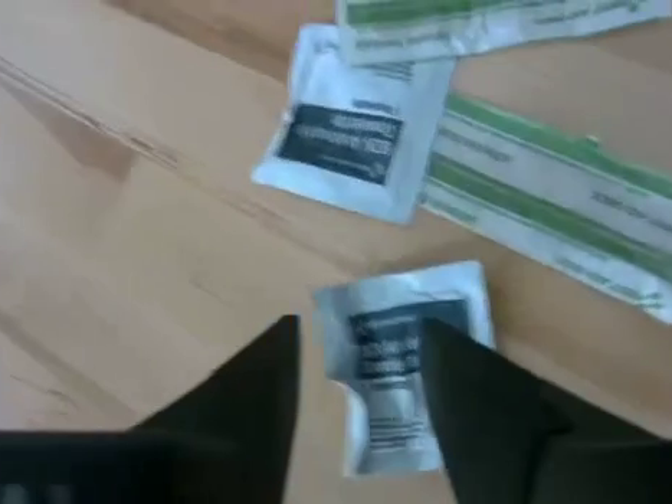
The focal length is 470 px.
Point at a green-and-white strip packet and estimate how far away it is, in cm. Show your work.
Position in the image: (629, 229)
Endpoints: (551, 265), (599, 149)
Size in pixels = √((599 - 551)² + (265 - 149)²) = 126 px
Physical size ≈ 3.4 cm
Depth = focal length × physical size / size in pixels = 470 × 3.4 / 126 = 12.7 cm
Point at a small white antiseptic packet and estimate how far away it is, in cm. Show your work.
Position in the image: (347, 153)
Endpoints: (289, 103), (431, 144)
Size in pixels = √((431 - 289)² + (144 - 103)²) = 148 px
Physical size ≈ 4.7 cm
Depth = focal length × physical size / size in pixels = 470 × 4.7 / 148 = 14.9 cm
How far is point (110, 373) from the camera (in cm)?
16.3
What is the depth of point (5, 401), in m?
0.175
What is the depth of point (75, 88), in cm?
17.4
